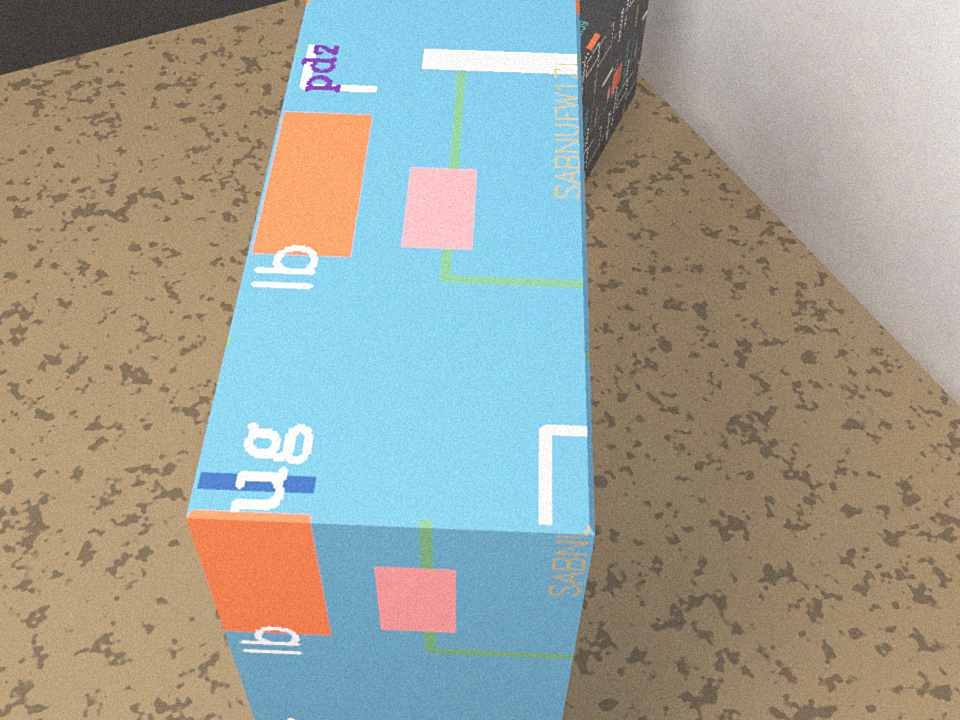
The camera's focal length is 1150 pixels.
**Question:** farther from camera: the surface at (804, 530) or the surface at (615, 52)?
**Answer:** My answer is the surface at (615, 52).

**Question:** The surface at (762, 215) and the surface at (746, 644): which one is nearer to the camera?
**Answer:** Pretty sure it's the surface at (746, 644).

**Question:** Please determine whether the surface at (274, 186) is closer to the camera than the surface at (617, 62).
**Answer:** Yep

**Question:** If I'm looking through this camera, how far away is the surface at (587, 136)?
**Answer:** Roughly 0.630 meters.

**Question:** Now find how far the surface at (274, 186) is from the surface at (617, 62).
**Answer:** Approximately 0.485 meters.

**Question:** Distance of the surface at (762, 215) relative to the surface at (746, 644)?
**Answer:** Approximately 0.266 meters.

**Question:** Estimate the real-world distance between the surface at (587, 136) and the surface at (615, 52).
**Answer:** 0.048 meters or so.

